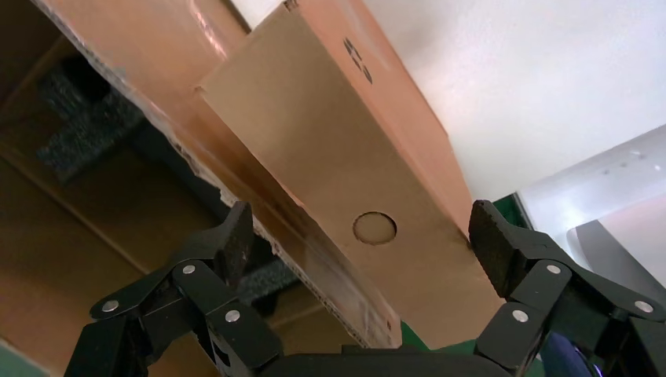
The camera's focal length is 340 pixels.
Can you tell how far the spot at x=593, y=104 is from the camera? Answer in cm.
30

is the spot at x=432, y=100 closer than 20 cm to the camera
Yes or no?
no

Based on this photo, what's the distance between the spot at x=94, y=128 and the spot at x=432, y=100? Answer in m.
0.27

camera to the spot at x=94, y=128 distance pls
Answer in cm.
24

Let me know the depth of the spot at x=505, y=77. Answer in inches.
11

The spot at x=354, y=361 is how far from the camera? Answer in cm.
7

